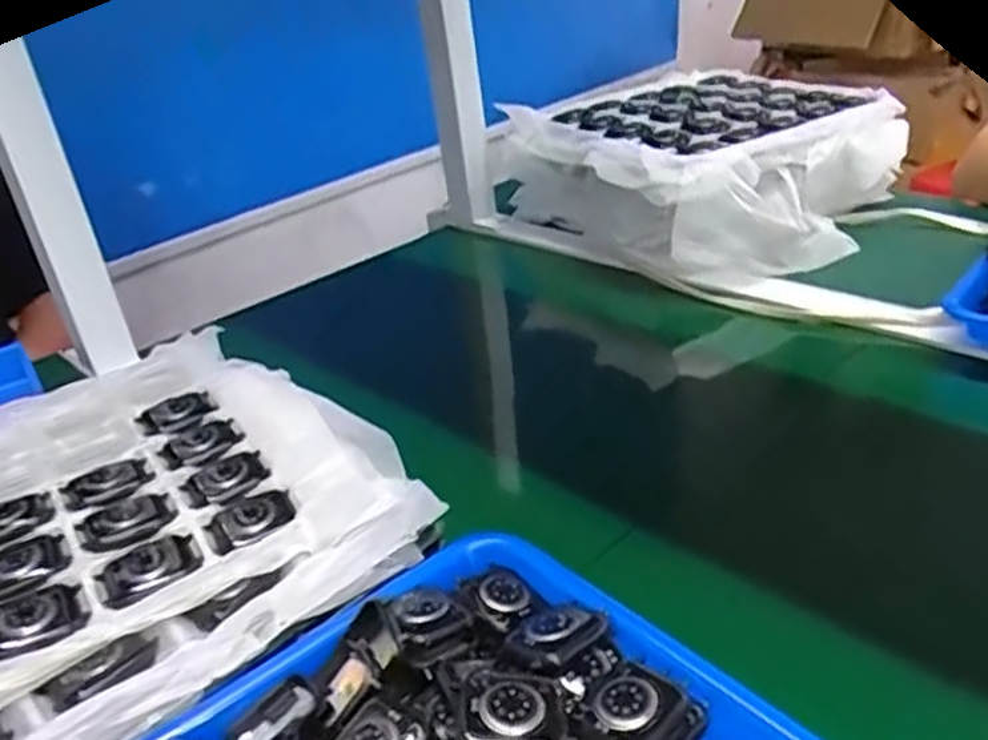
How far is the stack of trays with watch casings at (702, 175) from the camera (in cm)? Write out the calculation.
Endpoints: (501, 173), (897, 173)
Physical span ≈ 42.8 cm
Span in pixels = 897 - 501 = 396 px
Focal length ≈ 850 px
Depth = focal length · physical span / span in pixels = 850 · 42.8 / 396 = 91.9 cm
